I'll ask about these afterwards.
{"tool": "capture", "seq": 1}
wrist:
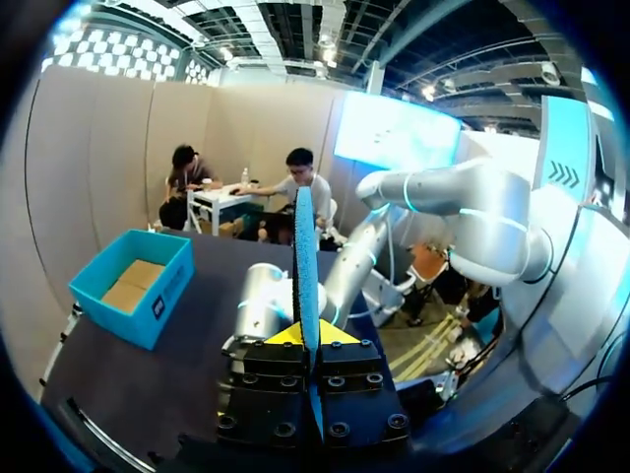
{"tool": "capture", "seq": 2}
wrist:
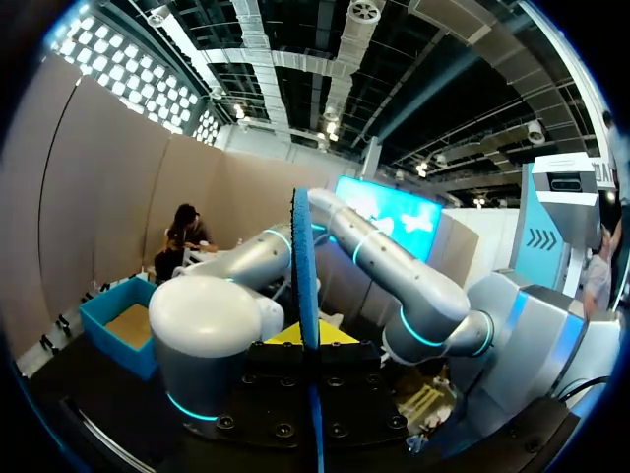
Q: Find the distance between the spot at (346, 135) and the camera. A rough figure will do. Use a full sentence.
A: The distance from the camera to the spot at (346, 135) is 22 ft.
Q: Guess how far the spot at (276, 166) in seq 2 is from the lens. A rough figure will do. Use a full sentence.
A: Seen from the camera, the spot at (276, 166) in seq 2 lies at a depth of 8 ft.
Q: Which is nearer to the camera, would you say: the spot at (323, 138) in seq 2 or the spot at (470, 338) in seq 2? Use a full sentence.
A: Of the spot at (323, 138) in seq 2 and the spot at (470, 338) in seq 2, the one in front from the camera's view is the spot at (470, 338) in seq 2.
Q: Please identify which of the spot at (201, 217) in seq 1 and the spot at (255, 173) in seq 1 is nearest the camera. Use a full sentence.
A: The nearer to the camera, of the spot at (201, 217) in seq 1 and the spot at (255, 173) in seq 1, is the spot at (201, 217) in seq 1.
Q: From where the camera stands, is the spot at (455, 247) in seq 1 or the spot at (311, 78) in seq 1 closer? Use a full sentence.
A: From the camera's viewpoint, the closer of the spot at (455, 247) in seq 1 and the spot at (311, 78) in seq 1 is the spot at (455, 247) in seq 1.
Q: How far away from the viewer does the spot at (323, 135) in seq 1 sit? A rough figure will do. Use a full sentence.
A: The depth of the spot at (323, 135) in seq 1 is 6 ft.
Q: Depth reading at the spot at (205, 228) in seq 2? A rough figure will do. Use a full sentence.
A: The camera depth at the spot at (205, 228) in seq 2 is 7 ft.
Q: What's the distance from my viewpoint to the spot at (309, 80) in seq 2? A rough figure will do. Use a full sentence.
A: Seen from the camera, the spot at (309, 80) in seq 2 lies at a depth of 14 ft.
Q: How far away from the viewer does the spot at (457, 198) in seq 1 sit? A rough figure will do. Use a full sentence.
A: Measured from the camera, the spot at (457, 198) in seq 1 is 1 ft away.
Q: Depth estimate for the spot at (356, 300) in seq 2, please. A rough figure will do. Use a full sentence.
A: The depth of the spot at (356, 300) in seq 2 is 7 ft.
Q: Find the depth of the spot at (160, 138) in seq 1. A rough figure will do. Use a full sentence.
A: The spot at (160, 138) in seq 1 lies at roughly 5 ft from the camera.
